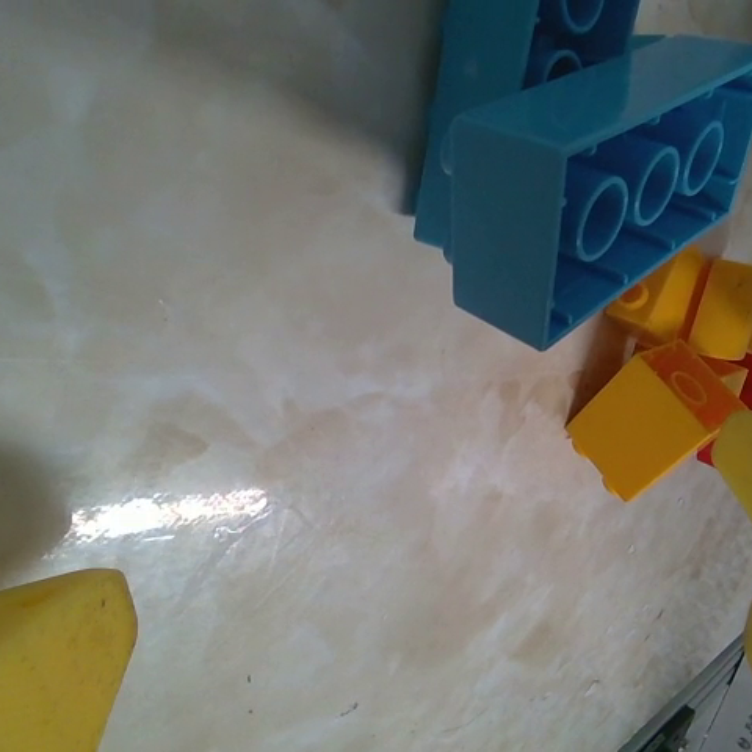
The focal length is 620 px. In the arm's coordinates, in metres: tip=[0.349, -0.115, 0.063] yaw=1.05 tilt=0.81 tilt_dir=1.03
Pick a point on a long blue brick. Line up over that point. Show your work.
Long blue brick: at (525, 149)
Where the gripper would land: (265, 475)
Gap right in the image ~ 0.017 m
Gap up in the image ~ 0.064 m
Image right, in the arm's axes = (cos(yaw), sin(yaw)) = (cos(1.05), sin(1.05)) = (0.498, 0.867)
Image up, in the arm's axes = (-sin(yaw), cos(yaw)) = (-0.867, 0.498)
Move = gap right * image right + gap up * image up = 0.017 * (0.498, 0.867) + 0.064 * (-0.867, 0.498) = (-0.047, 0.047) m
Target = tip + move = (0.349, -0.115) + (-0.047, 0.047) = (0.302, -0.068) m
Distance to move = sqrt((-0.047)**2 + 0.047**2) = 0.066 m
Lined up before moving (within 0.02 m)? 0.066 >= 0.02, so no
